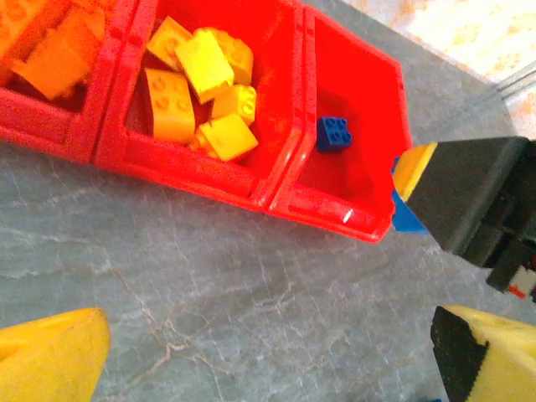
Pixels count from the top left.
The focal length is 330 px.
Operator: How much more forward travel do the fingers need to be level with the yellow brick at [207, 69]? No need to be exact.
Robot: Approximately 20 cm.
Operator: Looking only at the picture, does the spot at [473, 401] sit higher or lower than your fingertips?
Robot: Lower.
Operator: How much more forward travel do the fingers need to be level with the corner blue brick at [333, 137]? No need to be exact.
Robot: Approximately 26 cm.
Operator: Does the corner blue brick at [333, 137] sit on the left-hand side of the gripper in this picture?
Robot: No.
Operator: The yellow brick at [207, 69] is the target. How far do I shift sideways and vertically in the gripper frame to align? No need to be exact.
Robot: Left: 5 cm / up: 5 cm.
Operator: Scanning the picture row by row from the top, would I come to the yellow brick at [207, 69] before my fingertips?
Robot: Yes.
